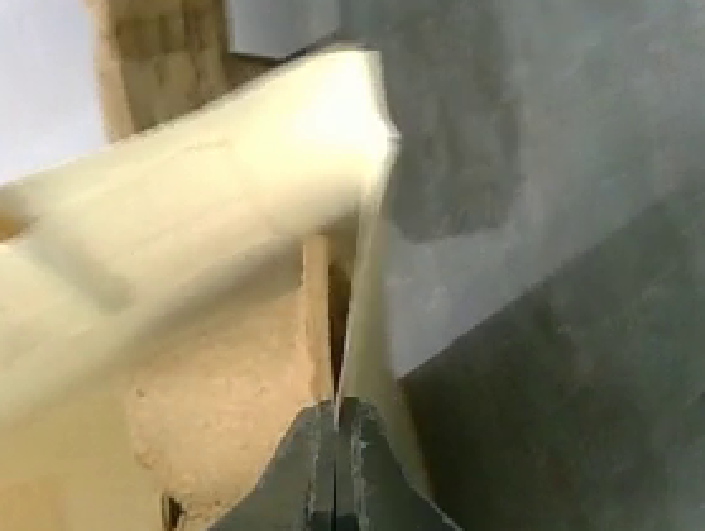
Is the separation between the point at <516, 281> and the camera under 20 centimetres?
nope
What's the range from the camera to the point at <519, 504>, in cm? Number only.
29.8
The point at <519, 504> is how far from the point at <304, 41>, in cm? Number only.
21.2
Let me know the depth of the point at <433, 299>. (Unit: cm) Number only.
33.2
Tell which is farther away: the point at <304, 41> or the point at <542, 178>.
point at <304, 41>
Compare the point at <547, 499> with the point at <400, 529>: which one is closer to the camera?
point at <400, 529>
